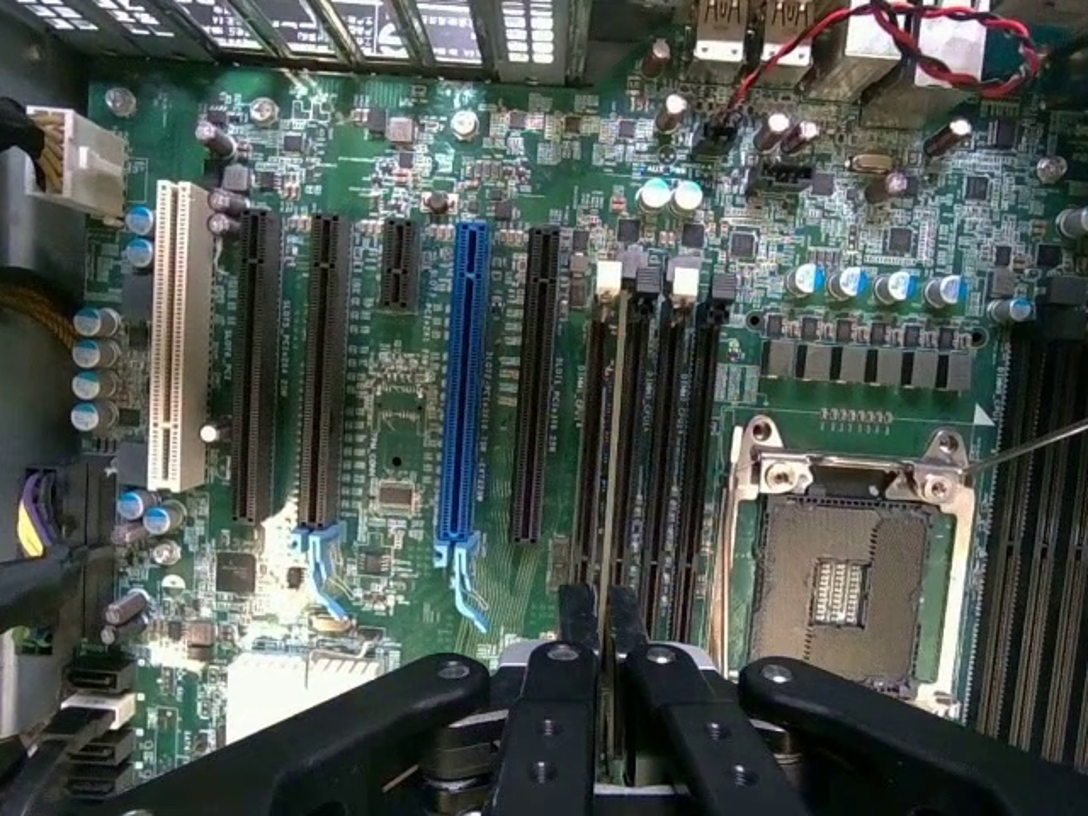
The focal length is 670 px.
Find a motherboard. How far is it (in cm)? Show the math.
Pixel: (459, 349)
Endpoints: (80, 420), (1001, 400)
Size in the image = √((1001 - 80)² + (420 - 400)²) = 921 px
True size ≈ 26.8 cm
Distance from the camera = focal length · true size / size in the image = 670 · 26.8 / 921 = 19.5 cm
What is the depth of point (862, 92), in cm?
18.6
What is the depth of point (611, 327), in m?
0.19
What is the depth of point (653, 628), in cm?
19.7
